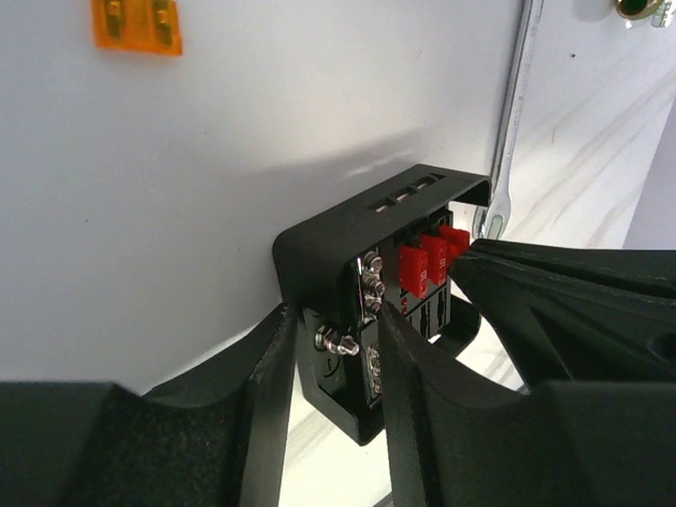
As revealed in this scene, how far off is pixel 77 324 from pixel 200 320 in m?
0.035

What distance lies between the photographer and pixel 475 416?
0.043 metres

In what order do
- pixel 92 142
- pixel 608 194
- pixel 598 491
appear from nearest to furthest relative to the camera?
pixel 598 491 → pixel 92 142 → pixel 608 194

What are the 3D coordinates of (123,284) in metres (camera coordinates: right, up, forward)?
(-0.058, -0.008, 0.113)

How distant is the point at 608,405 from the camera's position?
32 mm

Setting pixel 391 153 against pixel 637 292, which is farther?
pixel 391 153

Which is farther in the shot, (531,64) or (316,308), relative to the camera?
(531,64)

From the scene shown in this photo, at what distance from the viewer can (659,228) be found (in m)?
0.543

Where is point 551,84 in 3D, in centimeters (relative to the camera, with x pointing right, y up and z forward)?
(13.0, 10.3, 25.4)

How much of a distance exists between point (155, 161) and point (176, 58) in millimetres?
26

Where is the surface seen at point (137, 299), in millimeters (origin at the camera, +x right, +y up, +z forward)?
(-56, -13, 117)

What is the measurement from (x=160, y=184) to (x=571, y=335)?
131mm

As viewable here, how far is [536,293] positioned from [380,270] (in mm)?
53

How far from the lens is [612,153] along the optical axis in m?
0.393

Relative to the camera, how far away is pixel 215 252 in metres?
0.129

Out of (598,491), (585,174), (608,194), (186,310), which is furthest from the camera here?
(608,194)

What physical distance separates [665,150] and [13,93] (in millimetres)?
653

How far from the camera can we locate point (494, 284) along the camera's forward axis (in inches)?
6.11

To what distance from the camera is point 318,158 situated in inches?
5.75

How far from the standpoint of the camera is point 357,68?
145 millimetres

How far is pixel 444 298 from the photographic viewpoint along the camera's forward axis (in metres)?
0.181

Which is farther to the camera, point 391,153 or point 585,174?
point 585,174

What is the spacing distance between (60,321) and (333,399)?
0.099 meters
